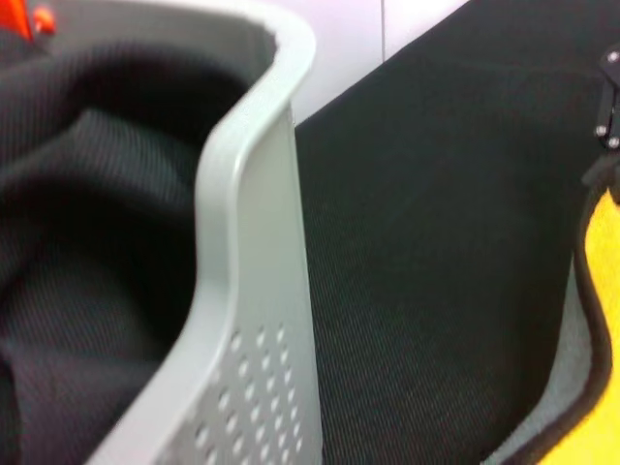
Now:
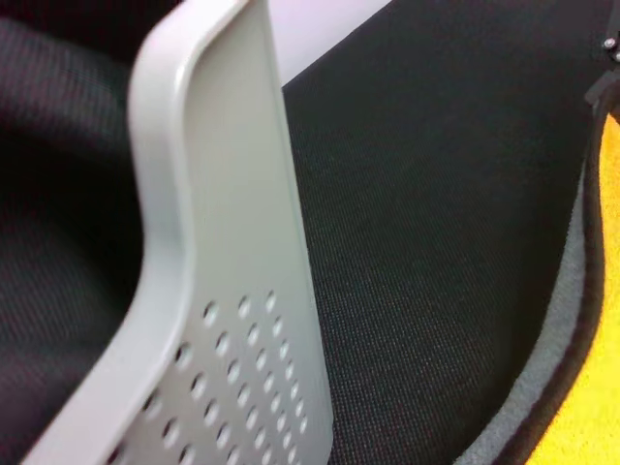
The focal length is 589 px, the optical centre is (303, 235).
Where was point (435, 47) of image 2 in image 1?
[422, 109]
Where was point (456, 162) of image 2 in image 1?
[439, 215]
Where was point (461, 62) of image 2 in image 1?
[445, 123]
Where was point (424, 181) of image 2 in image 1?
[410, 231]
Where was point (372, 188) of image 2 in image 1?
[362, 236]
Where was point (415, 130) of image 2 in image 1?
[402, 184]
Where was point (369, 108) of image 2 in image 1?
[360, 162]
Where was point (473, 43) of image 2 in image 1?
[456, 106]
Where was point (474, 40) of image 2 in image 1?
[457, 103]
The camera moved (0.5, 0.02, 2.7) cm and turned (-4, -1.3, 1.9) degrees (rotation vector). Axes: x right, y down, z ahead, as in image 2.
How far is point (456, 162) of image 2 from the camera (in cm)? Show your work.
Same point in image 1: (439, 215)
Lens distortion: small
Corrected for the turn = (439, 215) rotated by (4, 1.3, -1.9) degrees = (452, 169)
Parallax in y = 169 - 162 = 7 px, too small to triangulate
Depth by eye: about 33.4 cm
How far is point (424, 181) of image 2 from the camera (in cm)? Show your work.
Same point in image 1: (410, 231)
Lens distortion: small
Corrected for the turn = (410, 231) rotated by (4, 1.3, -1.9) degrees = (423, 186)
Parallax in y = 186 - 181 = 5 px, too small to triangulate
Depth by eye: about 32.6 cm
